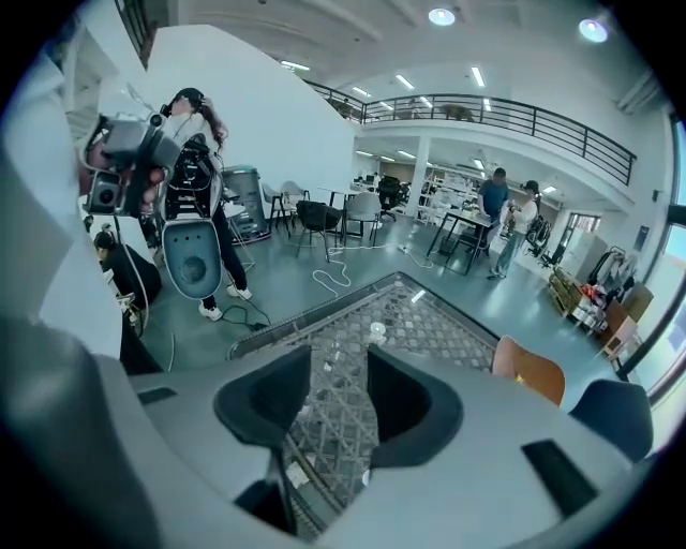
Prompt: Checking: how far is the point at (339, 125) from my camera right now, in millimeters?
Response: 2883 mm

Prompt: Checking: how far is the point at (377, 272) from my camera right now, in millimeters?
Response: 1879 mm

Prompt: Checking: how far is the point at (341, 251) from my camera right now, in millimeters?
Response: 2231 mm

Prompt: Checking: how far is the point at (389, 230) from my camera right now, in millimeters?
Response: 3182 mm

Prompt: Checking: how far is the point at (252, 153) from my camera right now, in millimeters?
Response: 2132 mm

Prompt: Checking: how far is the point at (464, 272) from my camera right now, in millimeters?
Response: 2025 mm

